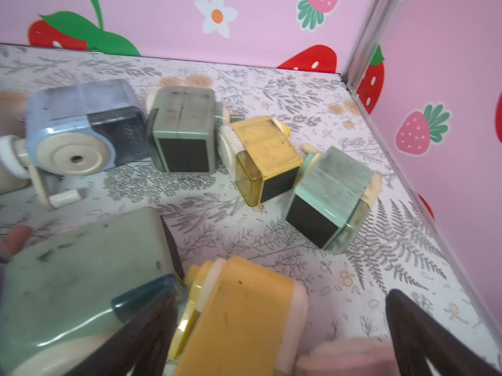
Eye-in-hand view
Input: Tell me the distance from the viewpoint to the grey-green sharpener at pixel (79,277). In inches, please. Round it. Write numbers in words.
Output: Five inches
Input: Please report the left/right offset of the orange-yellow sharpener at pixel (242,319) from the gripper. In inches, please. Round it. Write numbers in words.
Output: Left: one inch
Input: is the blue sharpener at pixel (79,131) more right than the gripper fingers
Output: No
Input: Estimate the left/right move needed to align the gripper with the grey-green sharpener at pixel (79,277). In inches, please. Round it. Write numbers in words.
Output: Left: four inches
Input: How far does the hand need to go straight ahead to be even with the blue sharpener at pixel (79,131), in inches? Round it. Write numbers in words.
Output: Four inches
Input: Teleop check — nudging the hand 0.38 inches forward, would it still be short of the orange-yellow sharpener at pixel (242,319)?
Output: Yes
